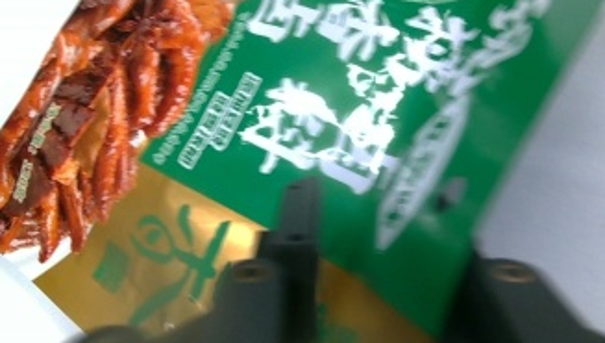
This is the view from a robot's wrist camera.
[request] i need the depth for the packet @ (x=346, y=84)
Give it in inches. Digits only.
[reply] 4.8
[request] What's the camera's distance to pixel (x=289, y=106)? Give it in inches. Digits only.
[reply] 5.0
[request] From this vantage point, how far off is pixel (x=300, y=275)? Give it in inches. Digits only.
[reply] 2.9
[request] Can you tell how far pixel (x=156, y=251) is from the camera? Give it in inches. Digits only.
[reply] 5.2
